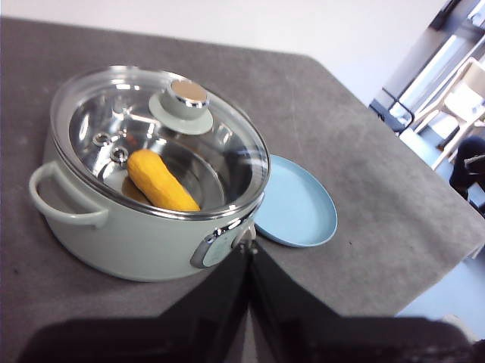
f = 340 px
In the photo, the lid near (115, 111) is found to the left of the gripper.
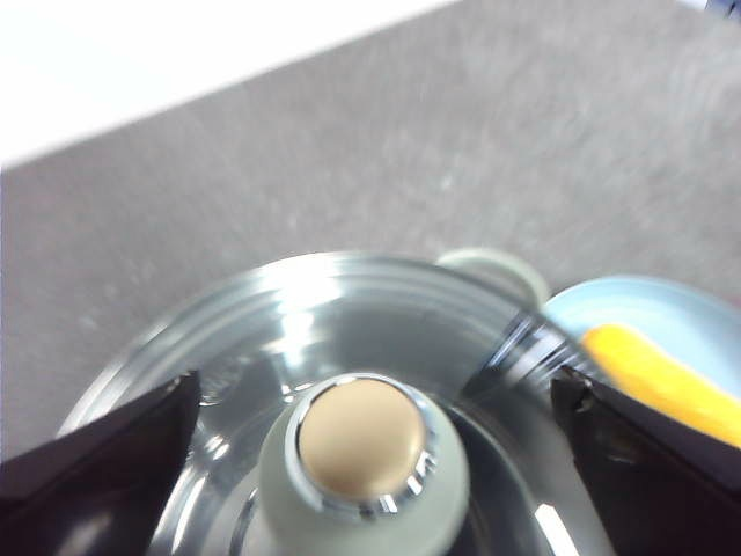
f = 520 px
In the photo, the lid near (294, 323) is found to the left of the gripper.
